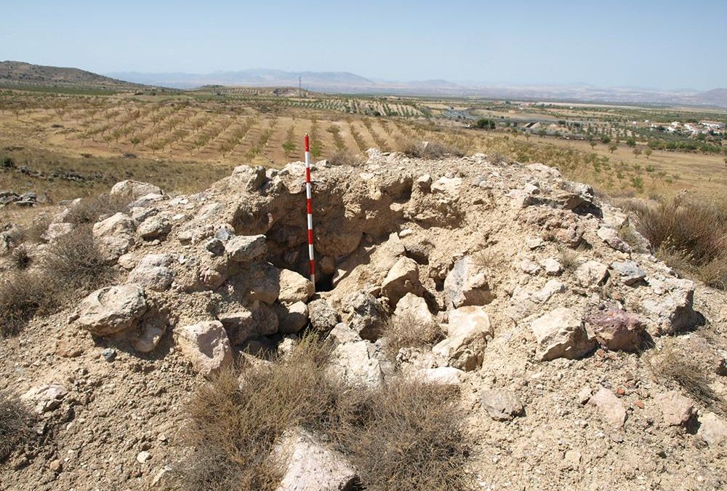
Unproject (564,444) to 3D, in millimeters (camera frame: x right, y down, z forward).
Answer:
(1653, 1638, 3367)

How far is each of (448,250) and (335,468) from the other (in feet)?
12.9

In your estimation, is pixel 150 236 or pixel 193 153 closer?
pixel 150 236

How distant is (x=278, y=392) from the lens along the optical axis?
357cm

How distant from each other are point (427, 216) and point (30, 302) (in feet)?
17.7

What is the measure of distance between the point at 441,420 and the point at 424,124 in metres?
44.6

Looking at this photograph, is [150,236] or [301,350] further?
[150,236]

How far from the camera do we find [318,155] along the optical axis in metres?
26.1

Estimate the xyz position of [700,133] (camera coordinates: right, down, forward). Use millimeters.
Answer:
(54224, -18016, 65875)

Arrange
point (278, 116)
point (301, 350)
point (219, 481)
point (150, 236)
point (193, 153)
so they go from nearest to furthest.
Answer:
point (219, 481) → point (301, 350) → point (150, 236) → point (193, 153) → point (278, 116)

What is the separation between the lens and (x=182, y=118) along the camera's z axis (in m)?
40.1

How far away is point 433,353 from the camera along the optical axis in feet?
15.3

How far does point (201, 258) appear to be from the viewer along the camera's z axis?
481 centimetres

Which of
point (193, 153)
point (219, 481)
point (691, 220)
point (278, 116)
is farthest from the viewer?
point (278, 116)

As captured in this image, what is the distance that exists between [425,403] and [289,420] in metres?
1.19

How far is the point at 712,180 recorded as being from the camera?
25.1m

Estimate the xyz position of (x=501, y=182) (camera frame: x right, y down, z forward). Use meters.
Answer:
(2.24, -1.02, 6.61)

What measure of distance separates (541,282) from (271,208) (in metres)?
4.19

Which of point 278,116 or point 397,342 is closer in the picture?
point 397,342

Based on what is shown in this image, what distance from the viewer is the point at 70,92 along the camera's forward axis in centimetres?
7975

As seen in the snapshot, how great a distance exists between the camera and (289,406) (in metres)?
3.51

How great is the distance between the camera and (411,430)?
3.37 m

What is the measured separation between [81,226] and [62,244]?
1125 mm
